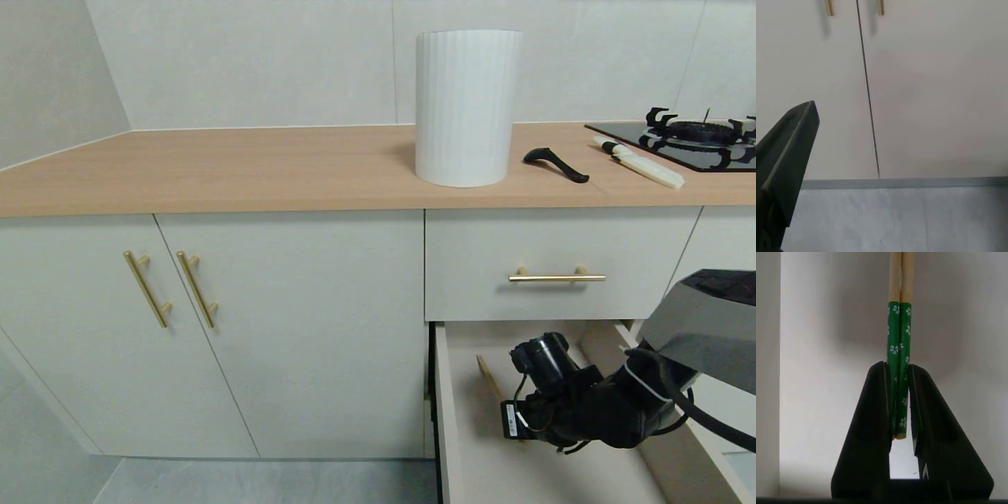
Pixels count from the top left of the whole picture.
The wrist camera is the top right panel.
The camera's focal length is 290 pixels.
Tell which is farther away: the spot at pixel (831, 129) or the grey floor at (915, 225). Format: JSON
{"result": "grey floor at (915, 225)"}
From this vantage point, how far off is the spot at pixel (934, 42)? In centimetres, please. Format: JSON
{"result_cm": 50.8}
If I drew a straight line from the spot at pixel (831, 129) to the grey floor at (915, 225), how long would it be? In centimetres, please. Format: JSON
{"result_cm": 34.8}
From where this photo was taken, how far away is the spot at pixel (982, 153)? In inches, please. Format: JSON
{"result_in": 27.2}
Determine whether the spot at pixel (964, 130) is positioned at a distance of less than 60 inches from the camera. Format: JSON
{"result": true}
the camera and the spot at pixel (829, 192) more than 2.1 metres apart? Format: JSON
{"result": false}
